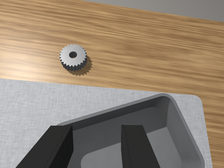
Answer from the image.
* **Euclidean the bin near (157, 126)–the gear near (72, 53):** 19.5 cm
* **depth to the bin near (157, 126):** 27.3 cm
* **the gear near (72, 53) depth from viewpoint:** 30.8 cm
* **point (202, 112)/point (183, 141) farther from lens:** point (202, 112)
* **depth to point (94, 86):** 29.8 cm
* **point (217, 67) depth:** 33.4 cm
* **camera range gap point (127, 43) over point (91, 110):** 6.4 cm
